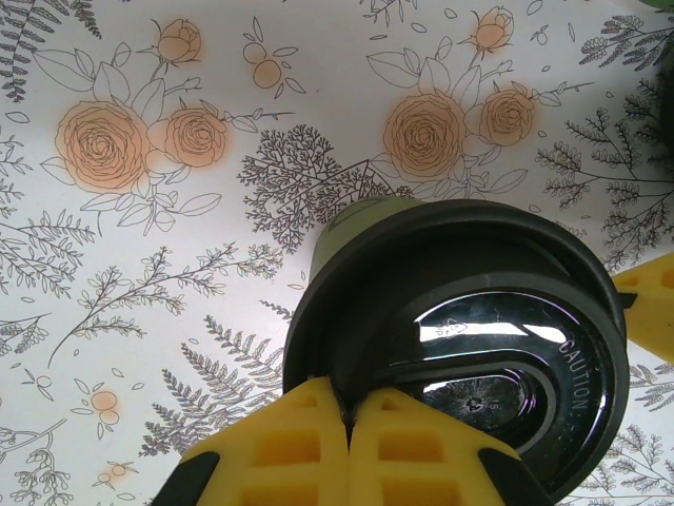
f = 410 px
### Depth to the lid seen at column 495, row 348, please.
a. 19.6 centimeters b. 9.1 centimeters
b

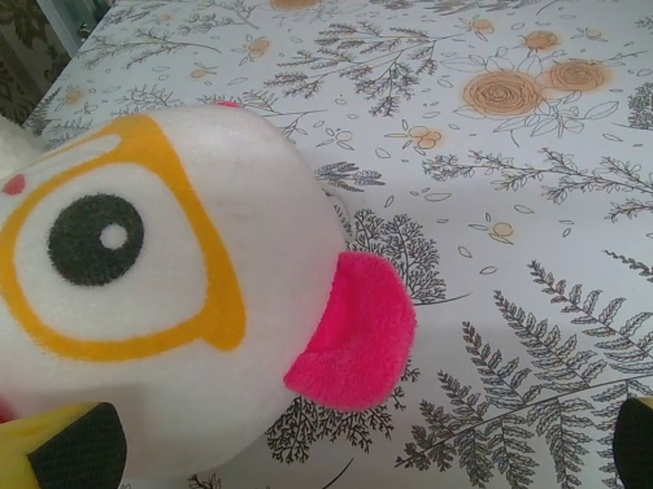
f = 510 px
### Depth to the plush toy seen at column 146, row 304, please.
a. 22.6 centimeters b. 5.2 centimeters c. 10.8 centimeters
c

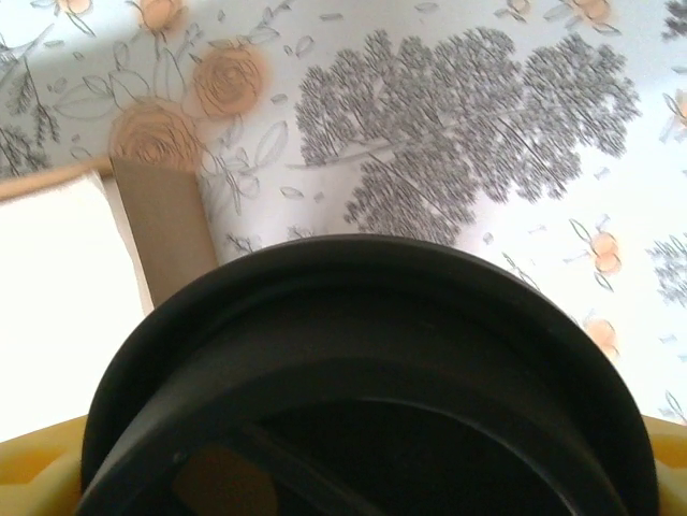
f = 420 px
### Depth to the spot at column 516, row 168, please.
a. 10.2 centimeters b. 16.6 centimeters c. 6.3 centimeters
b

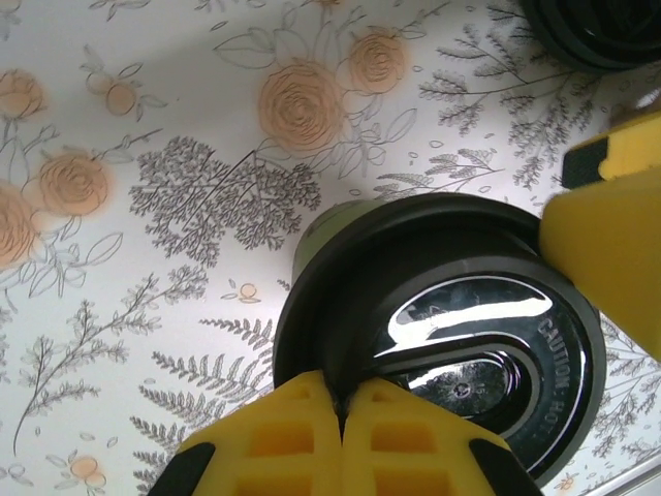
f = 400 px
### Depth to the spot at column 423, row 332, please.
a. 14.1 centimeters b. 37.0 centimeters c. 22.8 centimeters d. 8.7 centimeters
d

